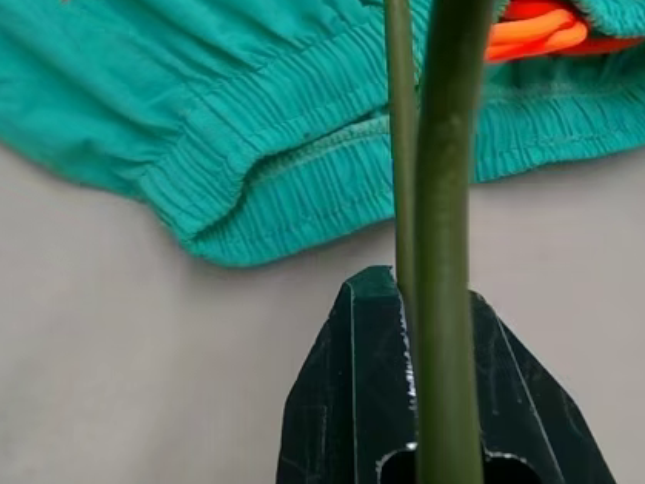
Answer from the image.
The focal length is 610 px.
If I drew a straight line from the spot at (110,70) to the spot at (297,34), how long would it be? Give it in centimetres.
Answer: Around 5 centimetres.
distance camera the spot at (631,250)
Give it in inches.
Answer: I'd say 8 inches.
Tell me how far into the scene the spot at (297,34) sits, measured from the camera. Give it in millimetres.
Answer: Roughly 177 millimetres.
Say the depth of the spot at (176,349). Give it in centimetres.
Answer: Depth: 17 centimetres.
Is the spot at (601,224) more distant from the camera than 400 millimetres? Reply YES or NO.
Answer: NO.
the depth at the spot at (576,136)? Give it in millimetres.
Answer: Approximately 200 millimetres.
